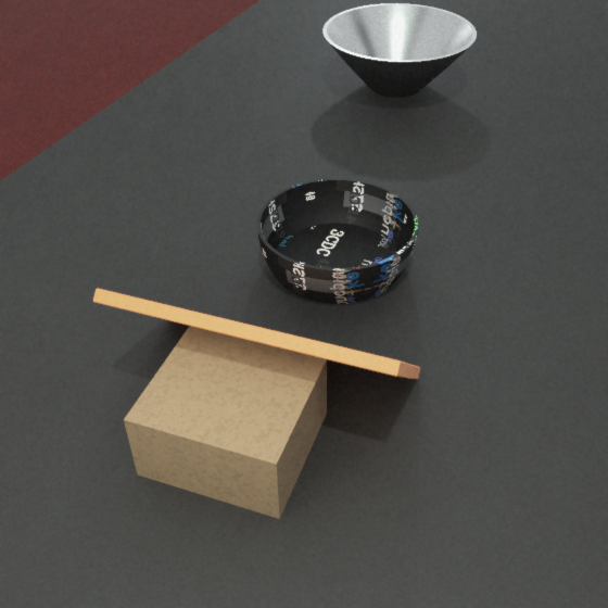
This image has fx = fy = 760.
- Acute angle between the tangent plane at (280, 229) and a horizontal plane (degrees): 70
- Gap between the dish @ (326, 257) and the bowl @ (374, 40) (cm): 17
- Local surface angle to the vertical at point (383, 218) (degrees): 17
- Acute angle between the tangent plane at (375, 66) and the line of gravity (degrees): 38
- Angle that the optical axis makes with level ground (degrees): 41
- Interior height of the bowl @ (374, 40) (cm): 5
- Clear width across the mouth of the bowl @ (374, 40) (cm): 14
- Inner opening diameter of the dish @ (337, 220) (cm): 11
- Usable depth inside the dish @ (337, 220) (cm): 3
